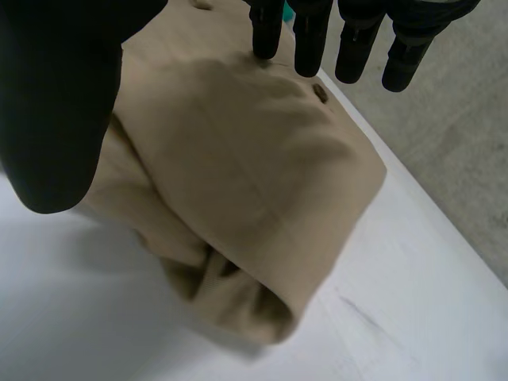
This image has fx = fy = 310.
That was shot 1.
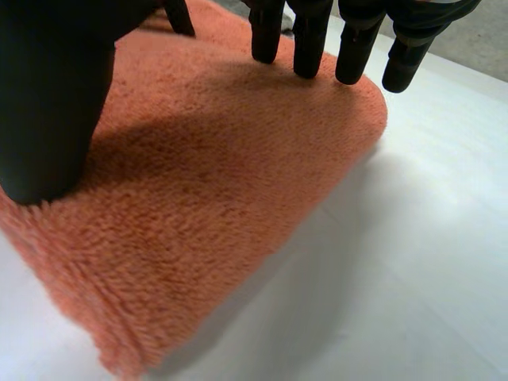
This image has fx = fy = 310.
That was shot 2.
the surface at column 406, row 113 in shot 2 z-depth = 28.8 cm.
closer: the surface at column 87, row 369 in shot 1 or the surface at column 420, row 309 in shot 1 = The surface at column 87, row 369 in shot 1.
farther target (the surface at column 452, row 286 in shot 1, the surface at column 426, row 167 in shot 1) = The surface at column 426, row 167 in shot 1.
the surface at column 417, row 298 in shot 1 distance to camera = 29.3 cm.
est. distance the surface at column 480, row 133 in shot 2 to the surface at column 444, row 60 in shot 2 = 36.2 cm.
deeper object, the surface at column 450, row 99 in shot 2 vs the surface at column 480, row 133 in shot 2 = The surface at column 450, row 99 in shot 2.
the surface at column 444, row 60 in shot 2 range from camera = 56.5 cm.
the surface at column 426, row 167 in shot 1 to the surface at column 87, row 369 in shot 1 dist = 70.7 cm.
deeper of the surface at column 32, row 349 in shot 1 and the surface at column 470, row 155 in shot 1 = The surface at column 470, row 155 in shot 1.
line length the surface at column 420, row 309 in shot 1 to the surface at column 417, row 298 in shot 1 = 1.3 cm.
